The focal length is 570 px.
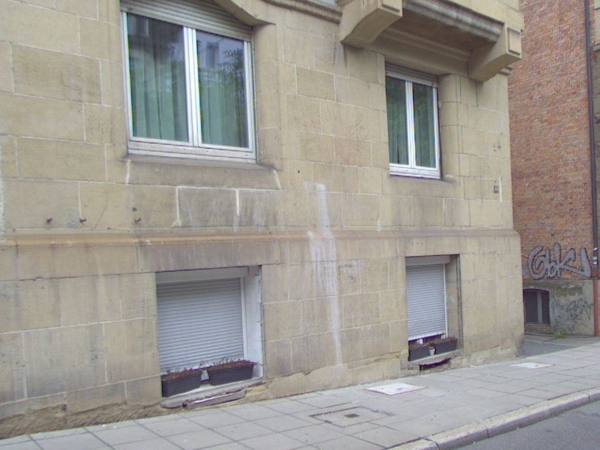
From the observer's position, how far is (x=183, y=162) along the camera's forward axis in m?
6.63

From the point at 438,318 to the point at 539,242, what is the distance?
754 centimetres

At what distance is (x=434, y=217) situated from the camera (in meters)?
9.42

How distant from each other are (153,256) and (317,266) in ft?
7.63

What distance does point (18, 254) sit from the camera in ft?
17.6

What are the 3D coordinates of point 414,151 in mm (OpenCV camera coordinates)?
(1904, -1167, 9618)

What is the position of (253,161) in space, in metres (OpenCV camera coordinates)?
(-0.60, -0.79, 7.51)

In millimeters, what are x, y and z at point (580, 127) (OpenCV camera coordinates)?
(7289, -2412, 14944)

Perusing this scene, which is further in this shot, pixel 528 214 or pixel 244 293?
pixel 528 214

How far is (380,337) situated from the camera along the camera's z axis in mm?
8307

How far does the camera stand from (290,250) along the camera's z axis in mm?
7358

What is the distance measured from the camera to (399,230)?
29.0 feet

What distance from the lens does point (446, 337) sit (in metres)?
9.45

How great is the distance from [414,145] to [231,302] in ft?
13.9

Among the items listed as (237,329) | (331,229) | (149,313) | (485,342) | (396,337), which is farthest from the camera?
(485,342)

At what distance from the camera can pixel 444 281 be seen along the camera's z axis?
9853 mm

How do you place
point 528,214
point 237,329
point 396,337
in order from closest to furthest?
point 237,329 < point 396,337 < point 528,214

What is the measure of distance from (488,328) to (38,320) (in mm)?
7485

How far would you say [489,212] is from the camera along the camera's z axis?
10434 mm

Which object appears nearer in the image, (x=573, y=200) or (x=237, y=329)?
(x=237, y=329)

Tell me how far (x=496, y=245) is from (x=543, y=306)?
6.81 m

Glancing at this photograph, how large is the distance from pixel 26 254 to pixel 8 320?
23.8 inches
